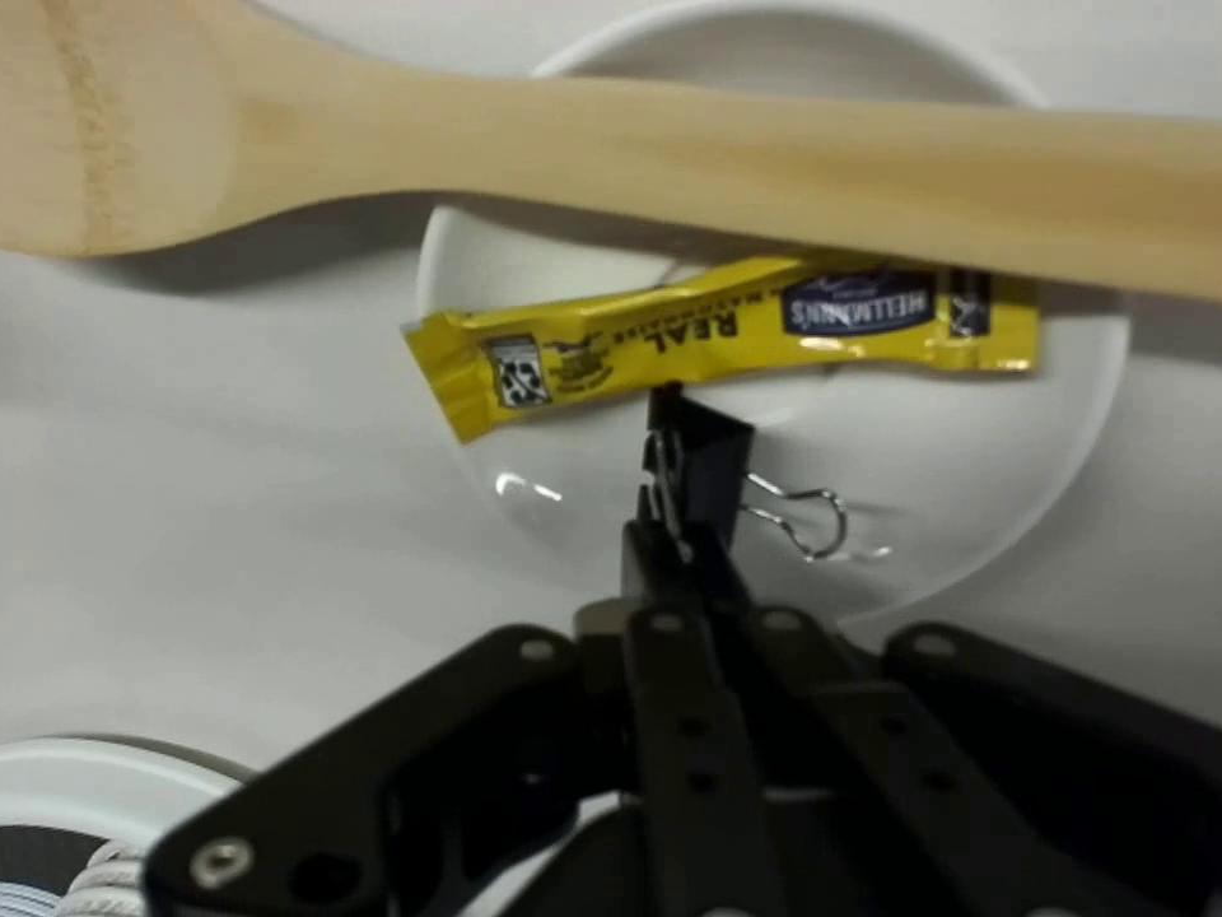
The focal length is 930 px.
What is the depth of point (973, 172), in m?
0.133
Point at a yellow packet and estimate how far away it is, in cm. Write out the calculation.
Position in the image: (731, 338)
Edges: (424, 374), (1033, 296)
Size in the image = sqrt((1033 - 424)^2 + (374 - 296)^2) = 614 px
Physical size ≈ 10.4 cm
Distance = focal length * physical size / size in the image = 930 * 10.4 / 614 = 15.8 cm
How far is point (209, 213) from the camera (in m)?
0.170
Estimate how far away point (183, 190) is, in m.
0.169
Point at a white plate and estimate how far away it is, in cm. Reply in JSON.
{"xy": [960, 464], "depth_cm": 17.0}
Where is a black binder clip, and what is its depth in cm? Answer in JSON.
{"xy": [716, 464], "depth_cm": 16.4}
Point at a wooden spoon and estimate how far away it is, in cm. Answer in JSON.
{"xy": [578, 134], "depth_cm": 14.5}
